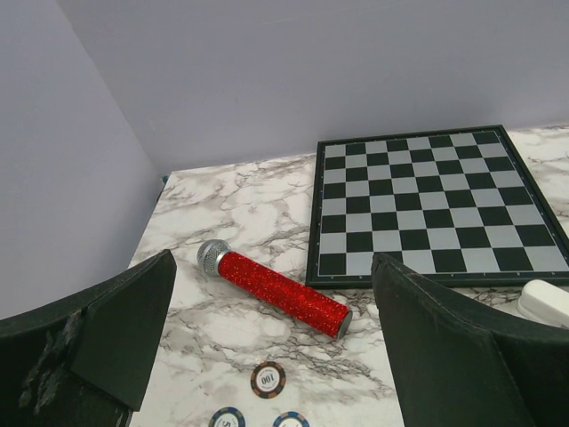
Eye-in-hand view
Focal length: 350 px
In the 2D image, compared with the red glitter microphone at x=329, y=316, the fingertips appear higher.
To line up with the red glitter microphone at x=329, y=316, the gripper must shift right.
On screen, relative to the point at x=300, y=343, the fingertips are higher.
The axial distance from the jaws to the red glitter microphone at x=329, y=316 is 8.3 cm.
